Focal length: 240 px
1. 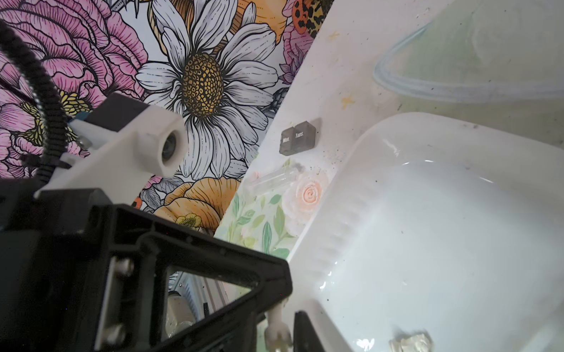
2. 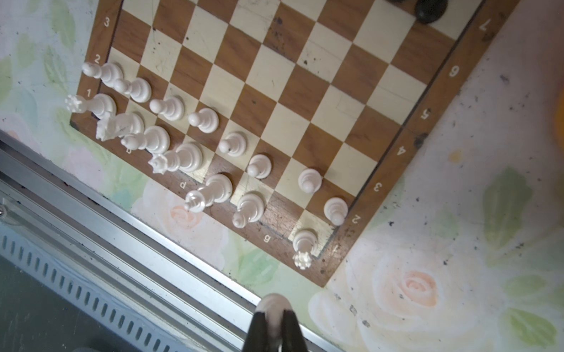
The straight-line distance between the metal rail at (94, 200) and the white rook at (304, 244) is 20 centimetres.
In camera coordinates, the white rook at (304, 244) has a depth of 16 centimetres.
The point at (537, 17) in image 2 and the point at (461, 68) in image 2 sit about 5 centimetres from each other.
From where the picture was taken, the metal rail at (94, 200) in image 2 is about 22 centimetres away.
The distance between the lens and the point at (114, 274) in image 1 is 8 centimetres.
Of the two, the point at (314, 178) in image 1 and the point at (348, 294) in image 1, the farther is the point at (314, 178) in image 1.
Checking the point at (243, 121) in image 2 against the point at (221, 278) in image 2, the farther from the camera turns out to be the point at (221, 278) in image 2.
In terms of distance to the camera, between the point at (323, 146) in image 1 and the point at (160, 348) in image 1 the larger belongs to the point at (323, 146) in image 1.
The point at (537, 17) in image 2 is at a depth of 15 centimetres.
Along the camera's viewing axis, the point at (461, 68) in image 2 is 15 centimetres out.
